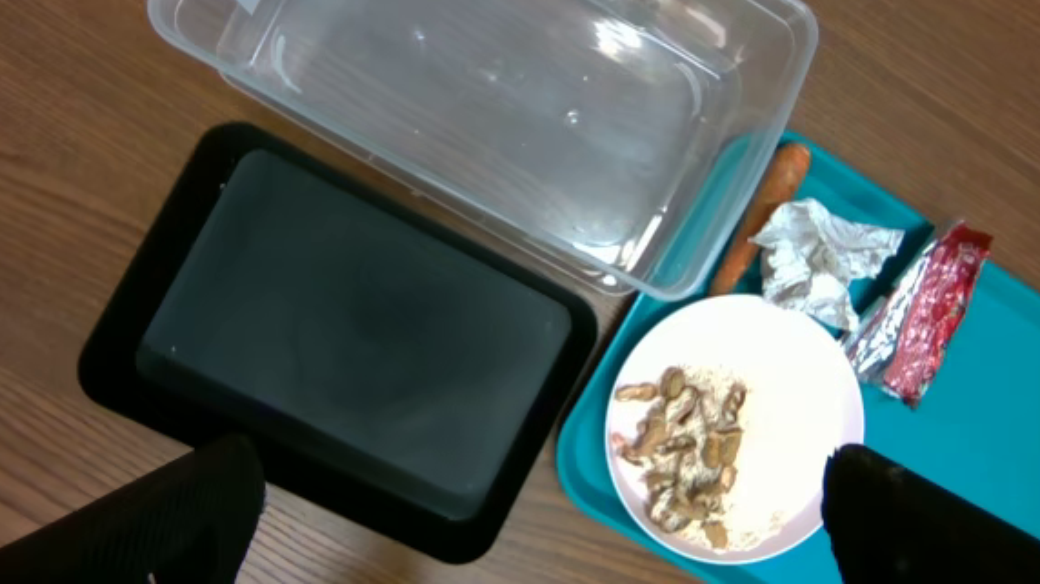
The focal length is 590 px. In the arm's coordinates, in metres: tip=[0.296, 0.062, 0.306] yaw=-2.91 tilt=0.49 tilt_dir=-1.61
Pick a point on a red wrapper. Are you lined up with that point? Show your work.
Red wrapper: pixel (897, 346)
Going straight down, the gripper lands at: (478, 314)
Gap right in the picture ≈ 0.288 m
Gap up in the picture ≈ -0.020 m
Picture right, in the arm's axes = (cos(yaw), sin(yaw)) = (cos(-2.91), sin(-2.91)) = (-0.973, -0.230)
Picture up, in the arm's axes = (-sin(yaw), cos(yaw)) = (0.230, -0.973)
Move = gap right × picture right + gap up × picture up = 0.288 × (-0.973, -0.230) + (-0.020) × (0.230, -0.973) = (-0.285, -0.047) m
New position = tip + move = (0.296, 0.062) + (-0.285, -0.047) = (0.011, 0.015) m
Distance to move = √((-0.285)² + (-0.047)²) = 0.289 m
Lined up (within 0.02 m)? 0.289 ≥ 0.02, so no
